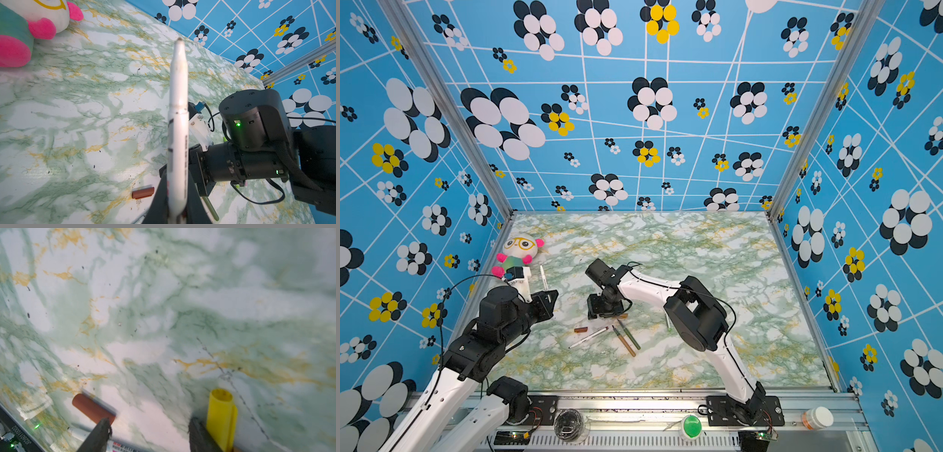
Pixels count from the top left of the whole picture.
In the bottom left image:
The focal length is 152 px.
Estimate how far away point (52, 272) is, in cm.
11.1
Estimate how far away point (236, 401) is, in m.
0.08
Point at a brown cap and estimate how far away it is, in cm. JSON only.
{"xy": [93, 409], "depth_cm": 13.0}
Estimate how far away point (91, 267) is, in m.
0.09
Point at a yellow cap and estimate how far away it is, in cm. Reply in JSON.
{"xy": [221, 419], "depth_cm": 7.8}
